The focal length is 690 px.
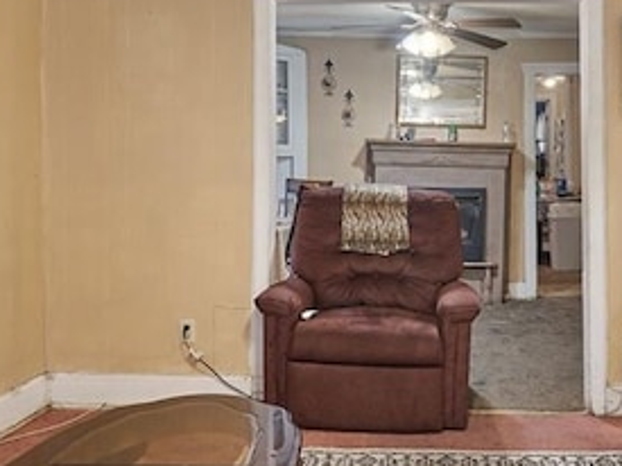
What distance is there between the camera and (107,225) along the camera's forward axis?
3.50 metres

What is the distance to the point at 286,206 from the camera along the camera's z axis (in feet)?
18.4

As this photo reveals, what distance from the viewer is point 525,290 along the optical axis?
5724mm

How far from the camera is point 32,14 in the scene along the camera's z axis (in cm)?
335

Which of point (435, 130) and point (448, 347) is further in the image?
point (435, 130)

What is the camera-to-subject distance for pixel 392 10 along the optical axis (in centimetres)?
486

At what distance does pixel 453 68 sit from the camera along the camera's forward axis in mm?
5786

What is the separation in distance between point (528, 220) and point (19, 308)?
3.92 m

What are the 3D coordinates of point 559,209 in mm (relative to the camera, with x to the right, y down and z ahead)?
(2531, -241, 6738)

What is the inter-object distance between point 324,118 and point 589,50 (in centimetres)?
314

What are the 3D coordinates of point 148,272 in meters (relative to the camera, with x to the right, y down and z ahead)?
(-0.75, 0.17, 3.49)

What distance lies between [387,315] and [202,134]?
1229mm

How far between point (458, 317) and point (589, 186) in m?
0.91

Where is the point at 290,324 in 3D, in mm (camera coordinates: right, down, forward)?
(-69, 385, 3082)

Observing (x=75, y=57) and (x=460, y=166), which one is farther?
(x=460, y=166)

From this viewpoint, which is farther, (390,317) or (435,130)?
(435,130)

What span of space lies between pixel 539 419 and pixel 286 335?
1.21 meters

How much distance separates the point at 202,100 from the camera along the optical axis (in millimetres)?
3376

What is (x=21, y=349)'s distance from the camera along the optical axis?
3400mm

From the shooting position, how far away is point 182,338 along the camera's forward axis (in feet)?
11.4

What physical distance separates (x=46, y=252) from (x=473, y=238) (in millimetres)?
3407
